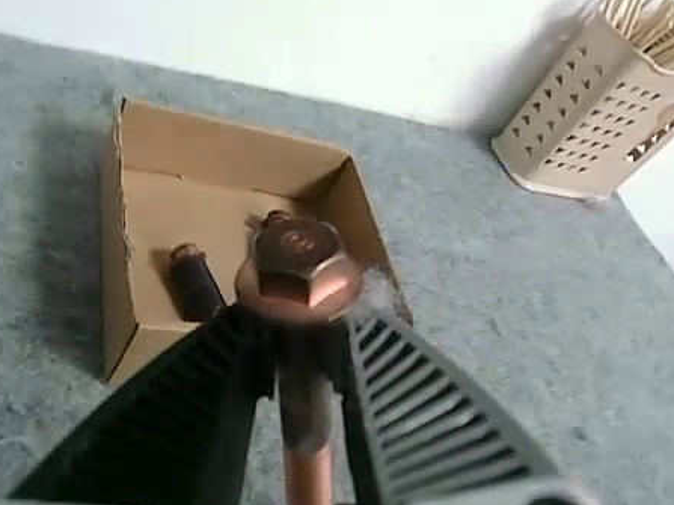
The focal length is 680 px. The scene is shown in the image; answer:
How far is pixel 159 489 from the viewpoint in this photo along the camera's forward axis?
0.087 meters

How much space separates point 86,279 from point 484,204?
0.370 meters

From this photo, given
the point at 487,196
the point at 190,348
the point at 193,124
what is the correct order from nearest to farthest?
the point at 190,348, the point at 193,124, the point at 487,196

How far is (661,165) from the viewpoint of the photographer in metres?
0.847

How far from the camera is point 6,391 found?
29.0 cm

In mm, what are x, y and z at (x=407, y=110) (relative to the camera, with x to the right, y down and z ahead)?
(66, -133, 631)

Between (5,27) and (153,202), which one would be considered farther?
(5,27)

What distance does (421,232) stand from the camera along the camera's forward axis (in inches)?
20.66

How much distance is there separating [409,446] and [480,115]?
61.4 centimetres

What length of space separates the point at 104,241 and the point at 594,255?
461 mm

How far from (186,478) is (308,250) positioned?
4.5cm

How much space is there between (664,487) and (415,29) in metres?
0.381

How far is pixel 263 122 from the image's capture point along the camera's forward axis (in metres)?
0.521

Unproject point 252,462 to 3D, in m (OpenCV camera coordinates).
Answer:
(-0.040, 0.097, 0.324)

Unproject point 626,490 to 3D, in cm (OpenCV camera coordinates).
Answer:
(18.2, 14.9, 44.5)

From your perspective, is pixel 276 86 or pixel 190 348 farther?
pixel 276 86

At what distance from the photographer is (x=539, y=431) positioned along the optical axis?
0.440 meters

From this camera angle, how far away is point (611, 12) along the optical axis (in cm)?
59.9

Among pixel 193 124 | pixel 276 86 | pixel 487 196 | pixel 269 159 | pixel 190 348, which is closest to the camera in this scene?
pixel 190 348

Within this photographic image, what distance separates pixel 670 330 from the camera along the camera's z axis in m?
0.613

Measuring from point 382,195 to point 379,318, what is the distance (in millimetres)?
417

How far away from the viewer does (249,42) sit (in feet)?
1.683

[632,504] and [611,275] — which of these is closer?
[632,504]
